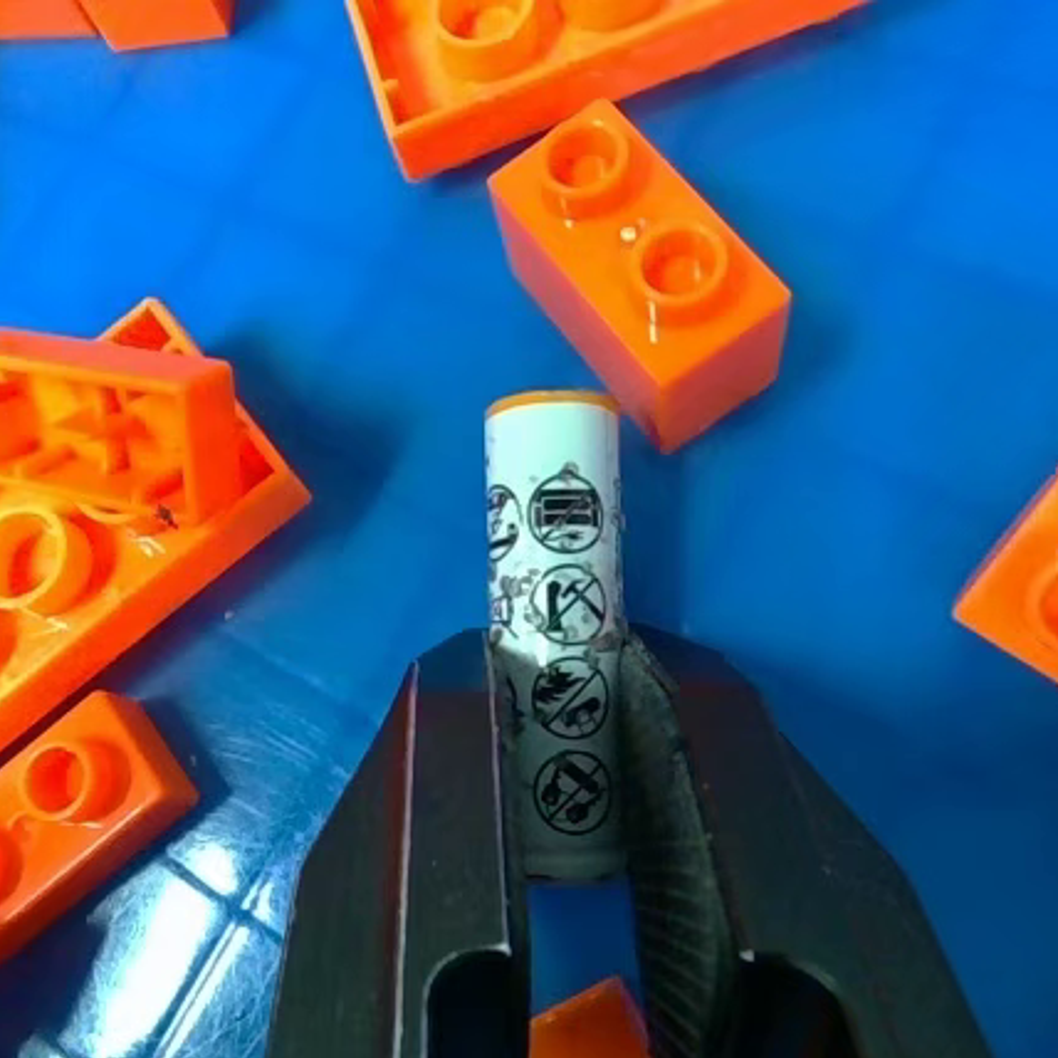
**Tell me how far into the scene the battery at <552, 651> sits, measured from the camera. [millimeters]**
~92 millimeters.

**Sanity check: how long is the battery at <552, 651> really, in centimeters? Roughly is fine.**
~5 centimeters.

